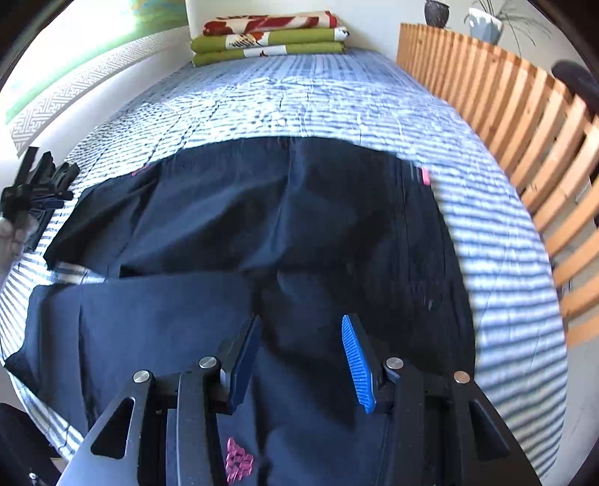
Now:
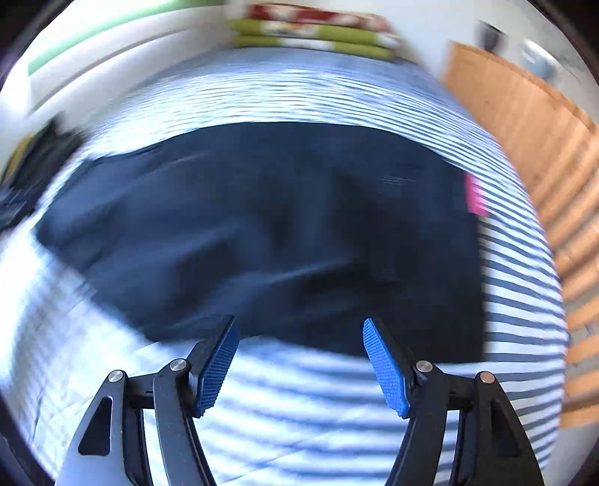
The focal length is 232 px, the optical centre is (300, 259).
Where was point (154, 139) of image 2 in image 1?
[142, 163]
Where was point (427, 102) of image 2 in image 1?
[384, 85]
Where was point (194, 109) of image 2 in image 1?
[173, 131]
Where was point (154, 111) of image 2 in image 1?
[135, 138]
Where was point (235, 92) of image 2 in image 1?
[207, 109]
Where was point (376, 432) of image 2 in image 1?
hidden
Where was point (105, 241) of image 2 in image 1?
[118, 254]
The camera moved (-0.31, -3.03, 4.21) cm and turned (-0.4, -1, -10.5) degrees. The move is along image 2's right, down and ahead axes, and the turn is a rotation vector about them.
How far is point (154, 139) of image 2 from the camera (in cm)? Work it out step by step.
Match in image 1: (142, 163)
Lens distortion: too large to triangulate
Depth ~ 30.2 cm
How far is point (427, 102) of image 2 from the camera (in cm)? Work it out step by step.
Match in image 1: (384, 85)
Lens distortion: too large to triangulate
Depth ~ 44.4 cm
